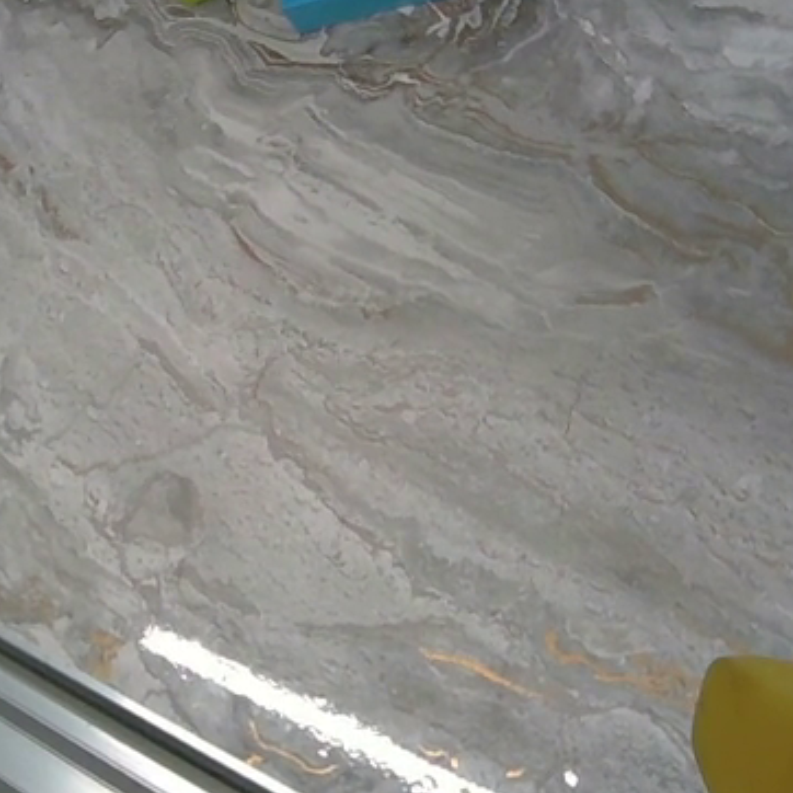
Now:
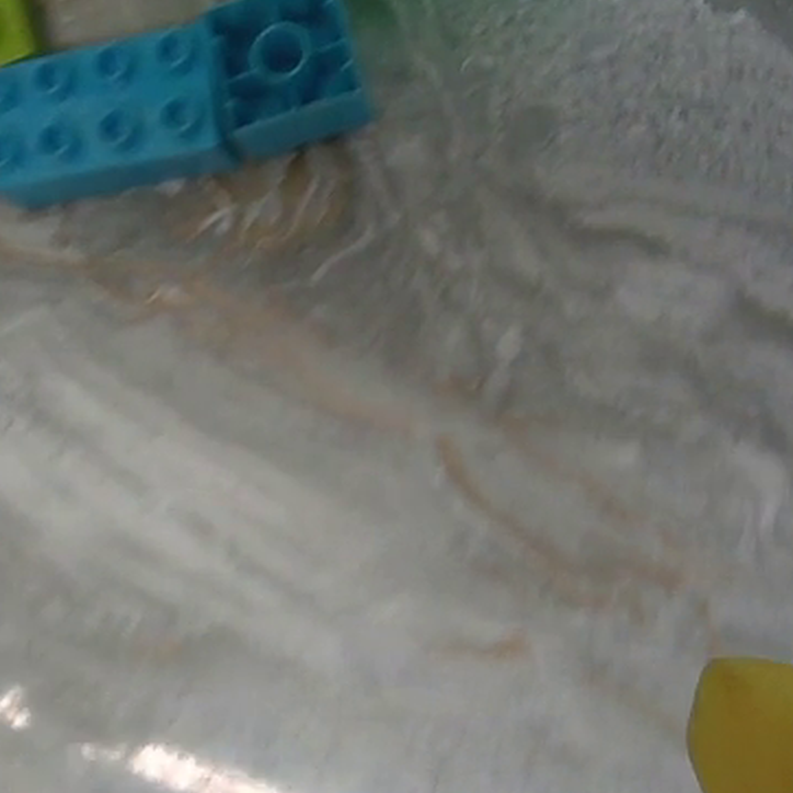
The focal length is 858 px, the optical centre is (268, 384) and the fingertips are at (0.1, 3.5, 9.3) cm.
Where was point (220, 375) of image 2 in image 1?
[433, 129]
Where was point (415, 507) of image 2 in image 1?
[571, 204]
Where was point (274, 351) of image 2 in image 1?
[474, 110]
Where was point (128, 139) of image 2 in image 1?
out of view
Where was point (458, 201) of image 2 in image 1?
[609, 0]
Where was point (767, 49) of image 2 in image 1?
out of view
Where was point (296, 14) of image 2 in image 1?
out of view
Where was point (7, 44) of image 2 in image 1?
out of view
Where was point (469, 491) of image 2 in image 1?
[611, 191]
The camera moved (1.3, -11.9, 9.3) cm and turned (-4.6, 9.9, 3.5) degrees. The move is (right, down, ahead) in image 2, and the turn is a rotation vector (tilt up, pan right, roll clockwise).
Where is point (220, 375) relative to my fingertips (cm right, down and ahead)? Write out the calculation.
In image 1: (433, 129)
Lens distortion: small
With the camera's turn undone = (433, 129) rotated by (4.6, -9.9, -3.5) degrees = (267, 52)
Shift in y = 52 - 375 = -323 px
Pixels from centre = 52 - 384 = -332 px
Depth = (focal length × move down - pixels from centre × move ahead) / shift = (858 × (-11.9) - (-332) × 9.3) / (-323) = (-10210.2 - (-3087.6)) / (-323) = -7122.6 / (-323) = 22.1 cm
Right of the camera = (x - centre x) × depth / focal length = (220 - 268) × 22.1 / 858 = -1.2 cm
Down from the camera = (y - centre y) × depth / focal length = (375 - 384) × 22.1 / 858 = -0.2 cm
Offset = (right, down, depth) - fingertips = (-1.2, -0.2, 22.1) - (0.1, 3.5, 9.3) = (-1.3, -3.7, 12.8) cm
Between the fingers? no
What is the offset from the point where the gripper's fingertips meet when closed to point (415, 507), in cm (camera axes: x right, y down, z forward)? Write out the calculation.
In image 1: (571, 204)
Lens distortion: small
With the camera's turn undone = (571, 204) rotated by (4.6, -9.9, -3.5) degrees = (404, 127)
Shift in y = 127 - 507 = -380 px
Pixels from centre = 127 - 384 = -257 px
Depth = (focal length × move down - pixels from centre × move ahead) / shift = (858 × (-11.9) - (-257) × 9.3) / (-380) = (-10210.2 - (-2390.1)) / (-380) = -7820.1 / (-380) = 20.6 cm
Right of the camera = (x - centre x) × depth / focal length = (415 - 268) × 20.6 / 858 = 3.5 cm
Down from the camera = (y - centre y) × depth / focal length = (507 - 384) × 20.6 / 858 = 3.0 cm
Offset = (right, down, depth) - fingertips = (3.5, 3.0, 20.6) - (0.1, 3.5, 9.3) = (3.4, -0.5, 11.3) cm
Between the fingers? no
